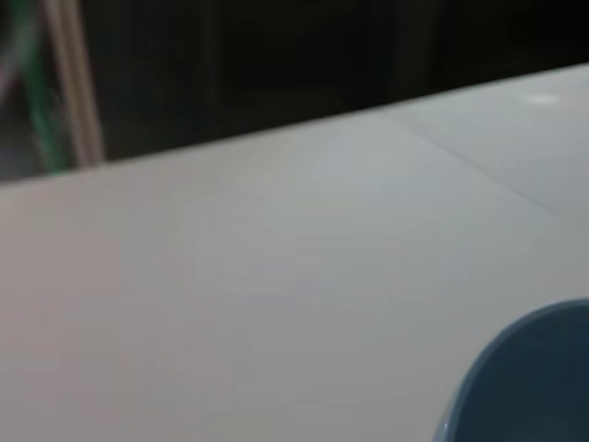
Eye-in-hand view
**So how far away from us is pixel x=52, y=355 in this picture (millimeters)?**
The camera is 455 millimeters from pixel x=52, y=355.

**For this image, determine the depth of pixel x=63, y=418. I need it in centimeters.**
The camera is 40.6 centimeters from pixel x=63, y=418.

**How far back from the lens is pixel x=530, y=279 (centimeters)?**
It's roughly 57.2 centimeters from the lens.

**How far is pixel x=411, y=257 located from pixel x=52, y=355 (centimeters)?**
Somewhere around 36.2 centimeters.

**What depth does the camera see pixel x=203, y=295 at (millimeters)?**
I'd say 529 millimeters.

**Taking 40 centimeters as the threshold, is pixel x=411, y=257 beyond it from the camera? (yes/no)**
yes

